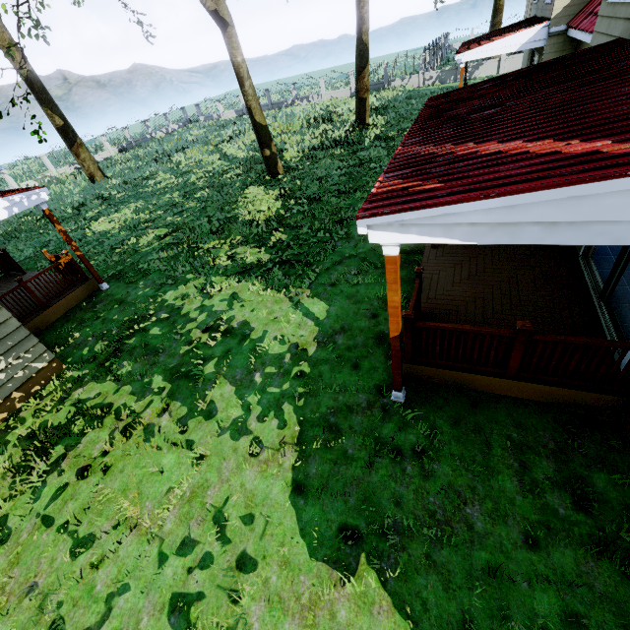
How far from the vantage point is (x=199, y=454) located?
509cm

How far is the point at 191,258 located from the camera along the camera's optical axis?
1070cm

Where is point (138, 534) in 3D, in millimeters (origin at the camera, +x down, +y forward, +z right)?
(3023, 4348, -2439)

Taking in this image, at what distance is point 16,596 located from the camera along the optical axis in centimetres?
407

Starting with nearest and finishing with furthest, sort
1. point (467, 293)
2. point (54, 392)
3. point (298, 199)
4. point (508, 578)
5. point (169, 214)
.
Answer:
point (508, 578)
point (467, 293)
point (54, 392)
point (298, 199)
point (169, 214)

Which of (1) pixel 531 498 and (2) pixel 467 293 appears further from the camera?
(2) pixel 467 293

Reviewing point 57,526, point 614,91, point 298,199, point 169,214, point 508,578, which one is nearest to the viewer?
point 508,578

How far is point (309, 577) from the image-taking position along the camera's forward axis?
3.62m

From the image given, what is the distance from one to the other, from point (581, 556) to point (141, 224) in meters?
16.7

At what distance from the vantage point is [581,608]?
302 centimetres

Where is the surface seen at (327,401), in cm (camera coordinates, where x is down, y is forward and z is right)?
(147, 537, 21)

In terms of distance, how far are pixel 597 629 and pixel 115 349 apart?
9059 mm

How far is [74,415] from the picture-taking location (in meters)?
6.27

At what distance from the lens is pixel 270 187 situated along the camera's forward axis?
1468 cm

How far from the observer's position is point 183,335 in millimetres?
7559

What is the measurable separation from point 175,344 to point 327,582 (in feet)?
18.4

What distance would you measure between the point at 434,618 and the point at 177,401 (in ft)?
16.3

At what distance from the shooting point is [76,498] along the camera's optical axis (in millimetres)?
4926

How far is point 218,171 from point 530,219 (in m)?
19.7

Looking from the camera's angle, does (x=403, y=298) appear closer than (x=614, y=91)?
No

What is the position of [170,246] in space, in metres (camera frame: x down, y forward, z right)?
(-2.58, 11.87, -5.43)

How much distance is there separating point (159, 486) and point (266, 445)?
5.57ft
